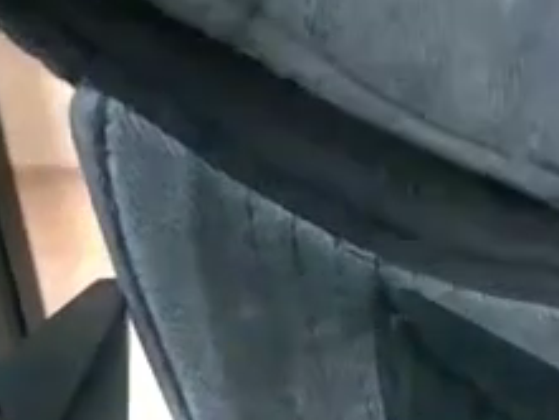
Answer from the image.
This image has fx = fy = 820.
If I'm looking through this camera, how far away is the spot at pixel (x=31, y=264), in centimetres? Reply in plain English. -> Seen from the camera, the spot at pixel (x=31, y=264) lies at a depth of 16.6 centimetres.
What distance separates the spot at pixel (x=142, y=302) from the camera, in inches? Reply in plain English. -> The spot at pixel (x=142, y=302) sits 4.0 inches from the camera.
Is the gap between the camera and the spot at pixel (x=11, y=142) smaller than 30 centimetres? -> yep
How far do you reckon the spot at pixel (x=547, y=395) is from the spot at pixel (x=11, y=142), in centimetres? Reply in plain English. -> The segment joining the spot at pixel (x=547, y=395) and the spot at pixel (x=11, y=142) has a length of 11.0 centimetres.
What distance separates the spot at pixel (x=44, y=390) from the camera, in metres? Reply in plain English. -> The spot at pixel (x=44, y=390) lies at roughly 0.073 metres from the camera.
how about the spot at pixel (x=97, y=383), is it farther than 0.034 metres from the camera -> yep
